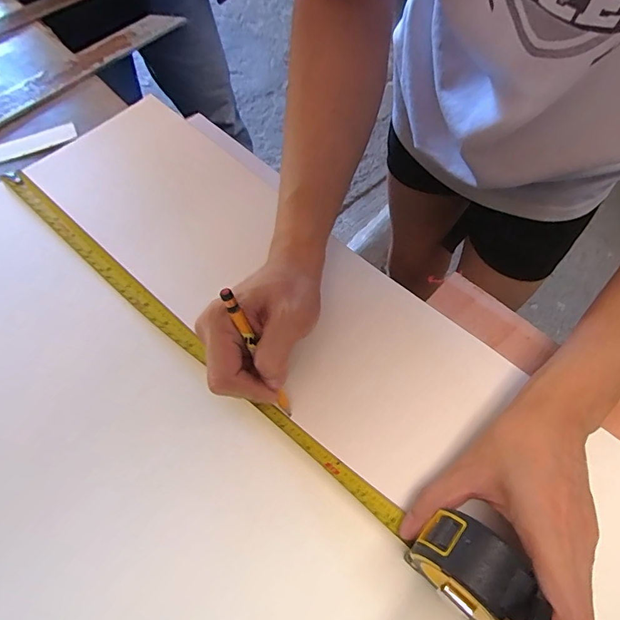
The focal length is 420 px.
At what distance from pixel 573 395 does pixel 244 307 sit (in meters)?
0.221

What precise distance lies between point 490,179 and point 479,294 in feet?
0.356

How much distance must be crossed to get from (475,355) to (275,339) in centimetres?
16.8

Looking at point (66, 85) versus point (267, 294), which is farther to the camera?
point (66, 85)

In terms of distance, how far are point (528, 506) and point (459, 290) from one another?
0.196 metres

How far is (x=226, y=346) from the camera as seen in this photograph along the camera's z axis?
0.271 metres

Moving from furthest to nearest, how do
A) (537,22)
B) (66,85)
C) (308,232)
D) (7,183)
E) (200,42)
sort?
1. (200,42)
2. (66,85)
3. (7,183)
4. (308,232)
5. (537,22)

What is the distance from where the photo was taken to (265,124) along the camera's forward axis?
1663 millimetres

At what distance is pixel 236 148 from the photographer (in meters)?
0.493

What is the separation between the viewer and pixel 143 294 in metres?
0.377

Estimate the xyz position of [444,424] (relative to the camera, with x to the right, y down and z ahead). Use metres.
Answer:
(0.104, 0.088, 0.302)

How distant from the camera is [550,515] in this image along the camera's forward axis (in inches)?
7.96

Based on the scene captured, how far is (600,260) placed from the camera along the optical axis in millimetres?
1262

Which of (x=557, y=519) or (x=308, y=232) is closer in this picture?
(x=557, y=519)

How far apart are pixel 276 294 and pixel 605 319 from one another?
0.224 metres

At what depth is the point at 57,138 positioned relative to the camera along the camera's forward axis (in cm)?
48.4

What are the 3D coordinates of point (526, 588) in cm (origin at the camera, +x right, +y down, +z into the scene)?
(11.0, 14.1, 19.0)

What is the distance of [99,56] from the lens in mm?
552

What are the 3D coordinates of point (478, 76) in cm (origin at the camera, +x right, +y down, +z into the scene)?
(14.8, -19.9, 35.9)

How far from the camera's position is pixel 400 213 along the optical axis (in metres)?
0.648

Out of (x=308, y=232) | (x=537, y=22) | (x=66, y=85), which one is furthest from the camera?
(x=66, y=85)

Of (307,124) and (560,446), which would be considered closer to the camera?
(560,446)

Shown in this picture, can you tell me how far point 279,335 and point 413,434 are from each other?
0.128 meters
